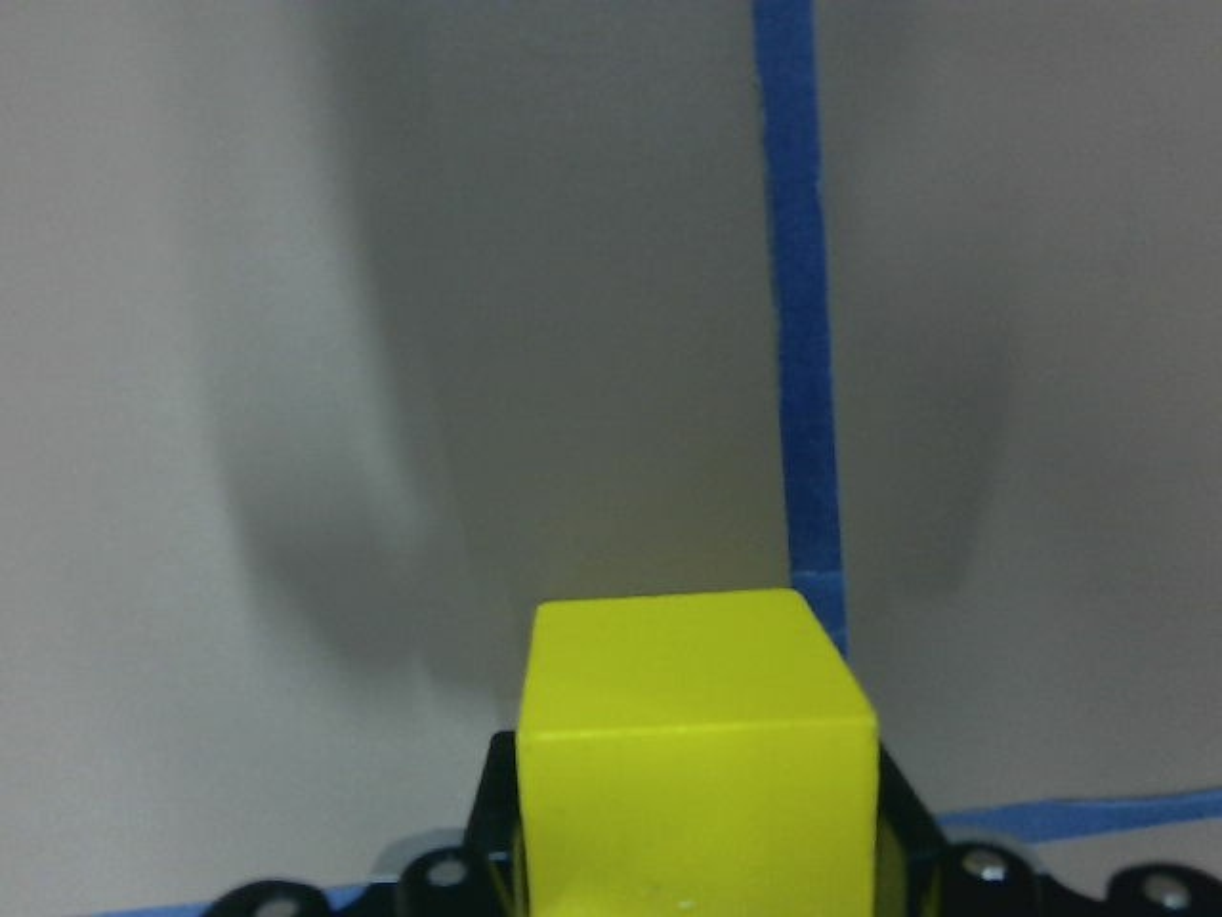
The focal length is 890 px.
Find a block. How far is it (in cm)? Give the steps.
Location: (697, 730)
Endpoints: (518, 753), (877, 753)
Size in pixels = 877 - 518 = 359 px
Real size ~ 5.0 cm
Depth = focal length * real size / size in pixels = 890 * 5.0 / 359 = 12.4 cm
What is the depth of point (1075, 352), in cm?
16.2
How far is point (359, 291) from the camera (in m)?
0.154
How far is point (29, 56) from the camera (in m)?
0.144
